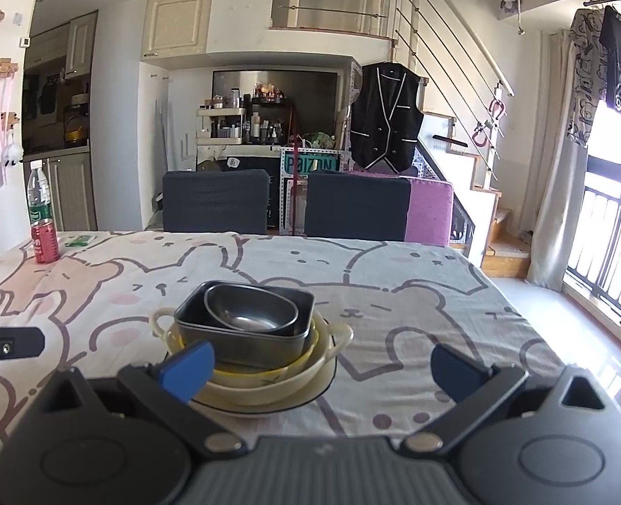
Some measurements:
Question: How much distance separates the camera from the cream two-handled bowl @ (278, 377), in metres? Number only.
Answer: 0.292

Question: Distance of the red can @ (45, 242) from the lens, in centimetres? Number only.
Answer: 58.9

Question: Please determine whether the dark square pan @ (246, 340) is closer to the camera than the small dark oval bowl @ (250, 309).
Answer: yes

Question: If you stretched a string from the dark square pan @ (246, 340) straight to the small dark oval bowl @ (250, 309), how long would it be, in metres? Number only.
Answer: 0.089

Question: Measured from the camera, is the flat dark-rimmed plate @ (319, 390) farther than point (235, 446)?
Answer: yes

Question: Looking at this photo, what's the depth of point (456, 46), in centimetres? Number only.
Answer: 185.5

